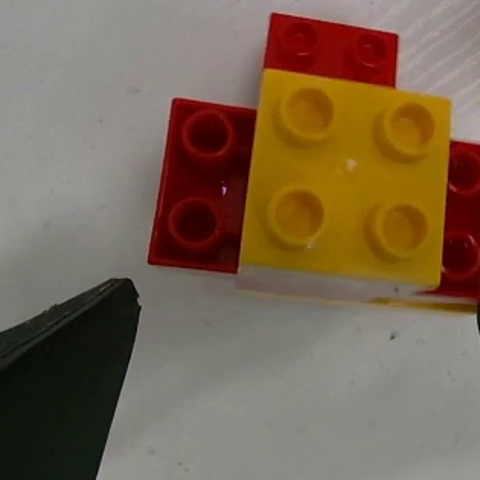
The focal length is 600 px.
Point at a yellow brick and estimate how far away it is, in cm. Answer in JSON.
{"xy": [346, 188], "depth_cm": 9.3}
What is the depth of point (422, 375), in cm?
19.2
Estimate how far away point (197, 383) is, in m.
0.186
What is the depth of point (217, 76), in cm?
15.9
